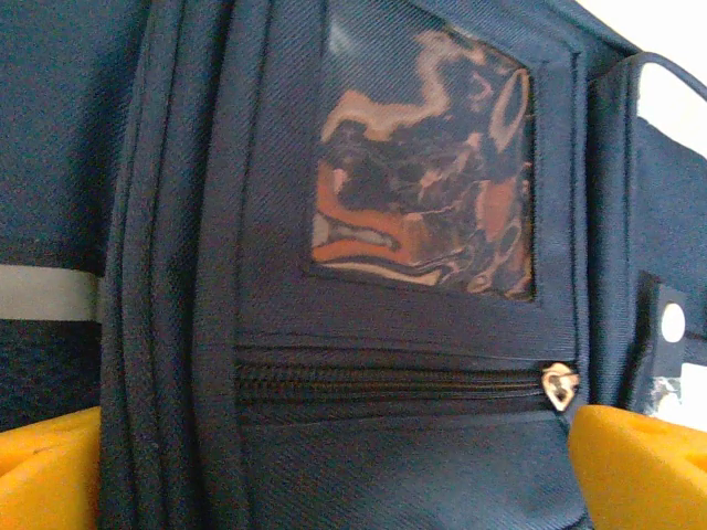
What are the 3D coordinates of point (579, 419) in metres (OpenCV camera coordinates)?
(0.048, 0.032, 0.092)

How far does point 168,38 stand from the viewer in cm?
9.3

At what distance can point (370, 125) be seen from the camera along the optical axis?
11.8cm

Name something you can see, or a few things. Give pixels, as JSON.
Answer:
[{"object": "zipped pocket", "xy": [398, 381]}]

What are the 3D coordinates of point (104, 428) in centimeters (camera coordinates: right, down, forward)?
(-4.4, 2.9, 7.7)

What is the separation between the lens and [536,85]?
0.154 metres

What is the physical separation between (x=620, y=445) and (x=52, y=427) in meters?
0.102

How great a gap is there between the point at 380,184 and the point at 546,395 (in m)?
0.081

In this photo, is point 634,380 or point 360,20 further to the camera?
point 634,380

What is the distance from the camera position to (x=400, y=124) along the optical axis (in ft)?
0.405

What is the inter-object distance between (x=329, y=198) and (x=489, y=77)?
7.8cm

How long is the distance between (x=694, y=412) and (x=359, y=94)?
16.8 centimetres

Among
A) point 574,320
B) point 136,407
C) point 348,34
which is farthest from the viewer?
point 574,320

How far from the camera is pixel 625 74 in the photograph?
6.30 inches

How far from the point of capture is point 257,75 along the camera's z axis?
9.9 cm

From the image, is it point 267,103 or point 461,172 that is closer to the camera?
point 267,103

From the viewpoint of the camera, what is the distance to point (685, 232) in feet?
0.593

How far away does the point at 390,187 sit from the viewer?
0.391 ft
